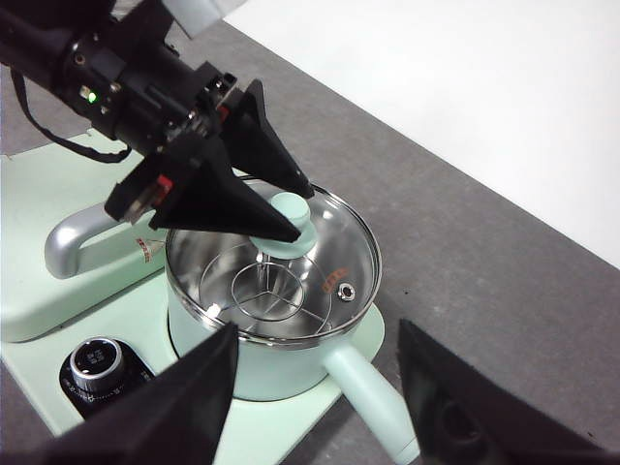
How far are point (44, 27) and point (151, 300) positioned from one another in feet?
0.721

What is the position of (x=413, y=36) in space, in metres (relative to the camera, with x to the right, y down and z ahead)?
(0.146, -0.299, 0.674)

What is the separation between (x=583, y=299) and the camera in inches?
22.43

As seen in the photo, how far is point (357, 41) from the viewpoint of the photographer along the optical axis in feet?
2.416

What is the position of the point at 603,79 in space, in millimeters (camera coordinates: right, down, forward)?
(353, -188, 542)

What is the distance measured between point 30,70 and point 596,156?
0.632 meters

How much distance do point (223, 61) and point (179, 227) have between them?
608mm

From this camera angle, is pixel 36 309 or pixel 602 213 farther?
pixel 602 213

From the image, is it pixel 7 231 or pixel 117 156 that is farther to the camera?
pixel 117 156

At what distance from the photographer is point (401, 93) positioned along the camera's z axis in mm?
729

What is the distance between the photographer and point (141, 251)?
361mm

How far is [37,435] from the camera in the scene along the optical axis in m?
0.329

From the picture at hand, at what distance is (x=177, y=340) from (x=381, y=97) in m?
0.572

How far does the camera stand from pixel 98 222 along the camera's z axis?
1.063 ft

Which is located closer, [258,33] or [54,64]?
[54,64]

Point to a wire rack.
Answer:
(266, 288)

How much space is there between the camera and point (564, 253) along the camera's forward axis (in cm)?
62.8

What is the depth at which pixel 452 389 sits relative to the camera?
0.084 m
